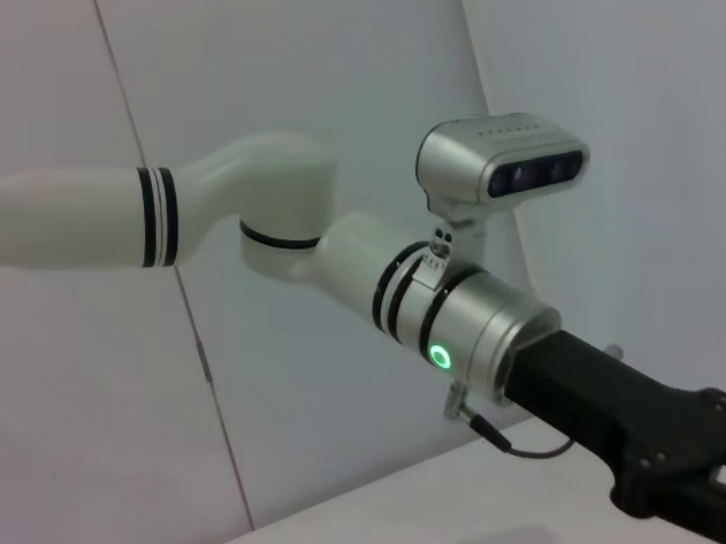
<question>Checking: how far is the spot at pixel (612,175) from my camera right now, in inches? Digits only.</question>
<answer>30.3</answer>
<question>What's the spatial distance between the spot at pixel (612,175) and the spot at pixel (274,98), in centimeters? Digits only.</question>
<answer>35.3</answer>
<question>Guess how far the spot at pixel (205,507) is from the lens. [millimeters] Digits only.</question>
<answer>875</answer>
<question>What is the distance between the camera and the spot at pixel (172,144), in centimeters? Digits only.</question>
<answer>83.4</answer>
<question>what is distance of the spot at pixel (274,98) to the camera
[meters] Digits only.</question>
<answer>0.860</answer>
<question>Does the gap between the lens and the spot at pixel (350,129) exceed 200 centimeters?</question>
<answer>no</answer>
